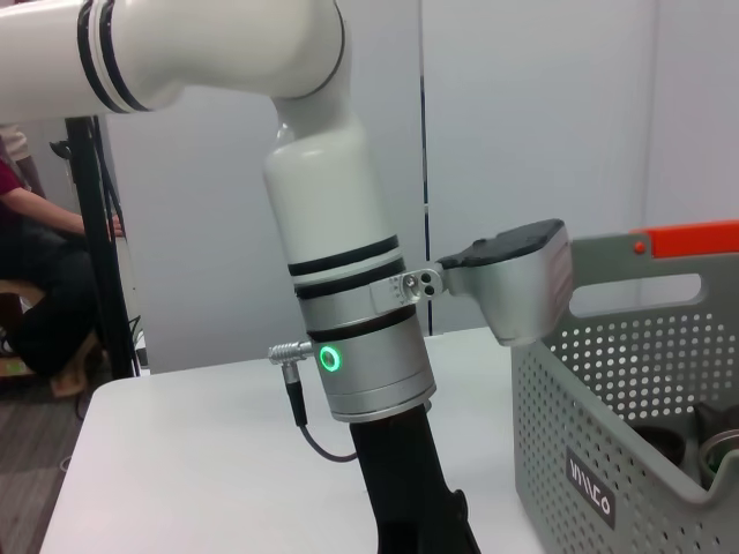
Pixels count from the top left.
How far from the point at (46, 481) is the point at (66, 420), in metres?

Around 0.354 metres

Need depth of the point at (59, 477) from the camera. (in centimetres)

Around 198.3 centimetres

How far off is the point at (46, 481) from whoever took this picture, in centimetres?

Around 196.5 centimetres

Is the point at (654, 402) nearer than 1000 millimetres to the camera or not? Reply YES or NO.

YES

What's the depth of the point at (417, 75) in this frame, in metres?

Around 0.868 metres

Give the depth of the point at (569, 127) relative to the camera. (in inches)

Around 34.5 inches

